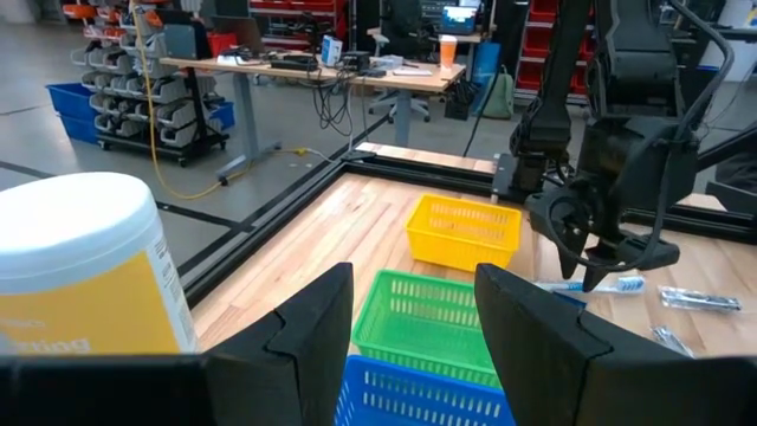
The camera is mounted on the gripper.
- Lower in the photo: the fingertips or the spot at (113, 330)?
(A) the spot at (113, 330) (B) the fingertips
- A
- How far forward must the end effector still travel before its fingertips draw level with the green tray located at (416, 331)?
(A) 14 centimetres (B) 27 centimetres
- B
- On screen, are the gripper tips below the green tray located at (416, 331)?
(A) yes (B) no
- B
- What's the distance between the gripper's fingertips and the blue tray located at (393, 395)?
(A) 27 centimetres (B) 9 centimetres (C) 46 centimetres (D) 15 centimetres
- A
